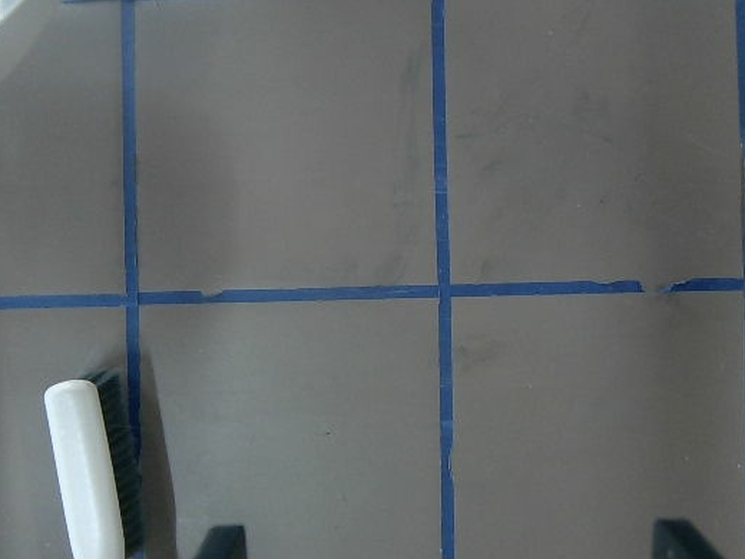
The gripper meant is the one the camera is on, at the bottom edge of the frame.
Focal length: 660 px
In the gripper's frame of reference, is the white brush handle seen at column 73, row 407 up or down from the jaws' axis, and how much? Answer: 48 millimeters down
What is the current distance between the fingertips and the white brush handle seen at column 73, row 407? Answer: around 391 millimeters
